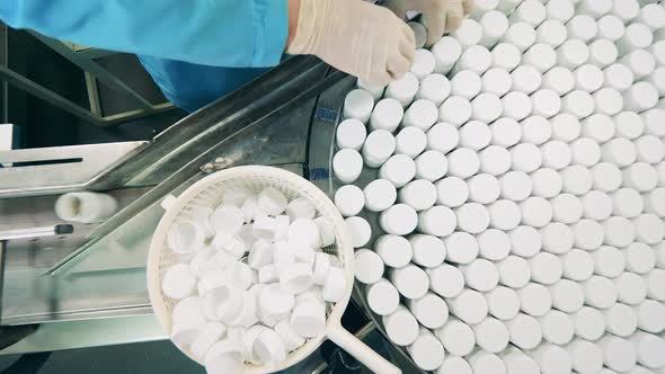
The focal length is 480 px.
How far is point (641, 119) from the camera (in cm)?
59.4
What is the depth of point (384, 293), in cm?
51.0
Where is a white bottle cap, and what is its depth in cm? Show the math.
Position in the image: (457, 337)
Edges: (443, 326), (471, 349)
Size in pixels = √((471 − 443)² + (349 − 326)²) = 36 px
Actual size ≈ 4.0 cm
Depth = focal length × actual size / size in pixels = 480 × 4.0 / 36 = 53.3 cm
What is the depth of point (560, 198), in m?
0.570
